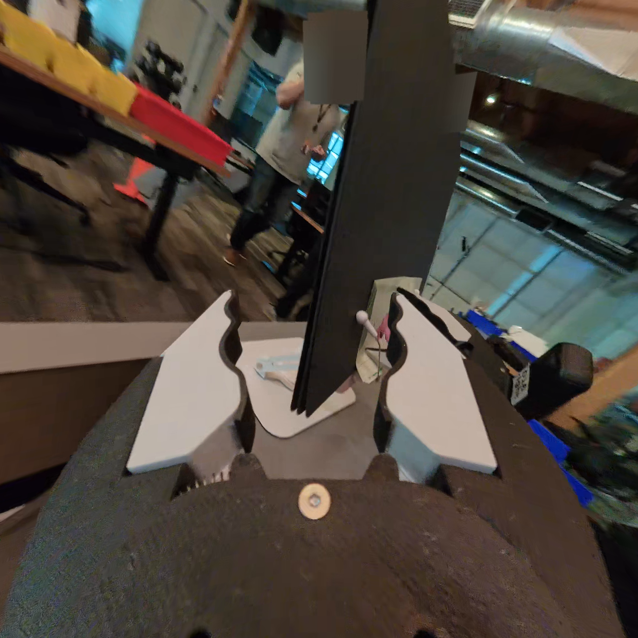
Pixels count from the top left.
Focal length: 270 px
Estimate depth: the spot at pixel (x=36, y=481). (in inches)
7.4 in
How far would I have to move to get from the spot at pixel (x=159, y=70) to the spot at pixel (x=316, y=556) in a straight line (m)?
1.972 m
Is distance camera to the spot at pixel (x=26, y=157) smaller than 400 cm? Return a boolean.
True
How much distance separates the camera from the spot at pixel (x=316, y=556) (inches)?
1.7 in
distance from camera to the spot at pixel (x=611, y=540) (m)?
0.358 m
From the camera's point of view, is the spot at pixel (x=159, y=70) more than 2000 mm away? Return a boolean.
False
